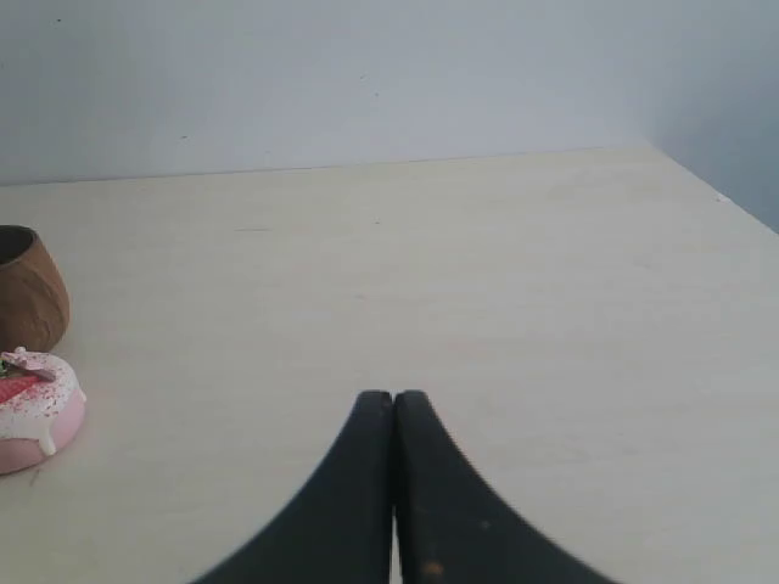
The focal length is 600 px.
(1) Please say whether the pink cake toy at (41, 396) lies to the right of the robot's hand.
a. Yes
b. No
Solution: b
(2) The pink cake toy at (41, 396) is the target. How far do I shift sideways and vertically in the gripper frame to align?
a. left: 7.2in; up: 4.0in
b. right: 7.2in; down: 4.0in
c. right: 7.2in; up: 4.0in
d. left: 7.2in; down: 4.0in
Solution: d
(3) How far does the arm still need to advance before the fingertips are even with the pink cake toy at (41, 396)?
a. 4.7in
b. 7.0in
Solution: b
